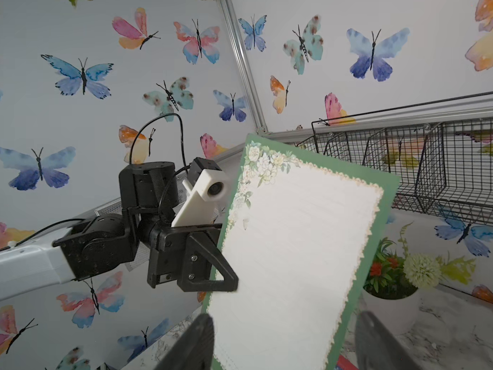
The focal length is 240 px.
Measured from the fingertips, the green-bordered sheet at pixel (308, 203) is 115 millimetres away.
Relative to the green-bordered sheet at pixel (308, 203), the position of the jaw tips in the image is lower.
